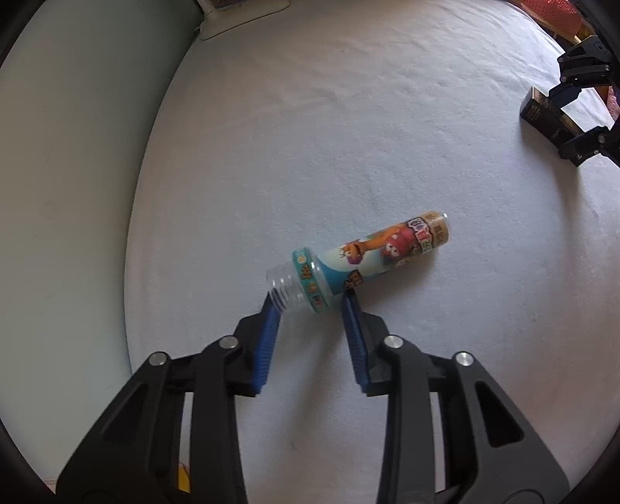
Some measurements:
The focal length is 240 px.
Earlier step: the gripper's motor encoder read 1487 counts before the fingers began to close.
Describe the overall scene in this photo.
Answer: A black gripper with blue on its inner fingertips reaches over a surface covered with a pale cloth, with a small decorated plastic container at its fingertips. At the upper right, another black gripper is at a small dark box. A plain pale surface runs along the left side.
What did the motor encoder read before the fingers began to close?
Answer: The motor encoder read 1487 counts.
For the spot at pixel (486, 242) and the spot at pixel (129, 220), which is farther from the camera?
Answer: spot at pixel (129, 220)
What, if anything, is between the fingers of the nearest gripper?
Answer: A small clear plastic bottle or tube
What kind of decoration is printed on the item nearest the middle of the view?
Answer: It has colourful cartoon characters printed on it, along with a teal band.
What depth does the camera see the spot at pixel (435, 291) at in inches? Just the number.
Answer: 4.1
